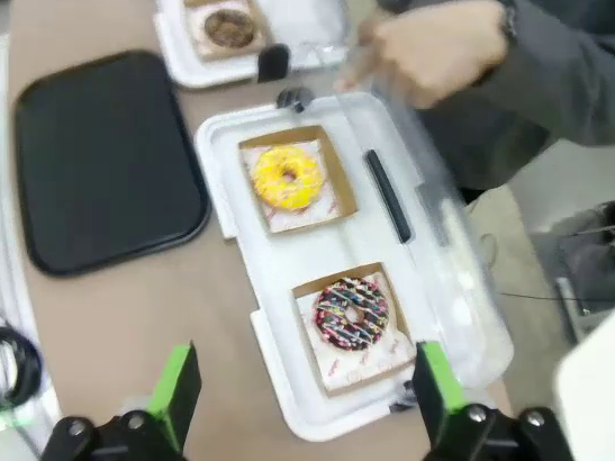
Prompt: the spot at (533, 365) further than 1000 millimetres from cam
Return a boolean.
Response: True

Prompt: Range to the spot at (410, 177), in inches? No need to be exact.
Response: The spot at (410, 177) sits about 15 inches away.

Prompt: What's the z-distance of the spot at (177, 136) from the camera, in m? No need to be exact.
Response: Somewhere near 0.55 metres.

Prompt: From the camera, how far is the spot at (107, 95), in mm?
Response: Close to 552 millimetres.

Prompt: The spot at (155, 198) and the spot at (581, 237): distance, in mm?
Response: ~1933 millimetres

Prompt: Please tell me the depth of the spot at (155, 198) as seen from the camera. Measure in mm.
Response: It's about 520 millimetres away.

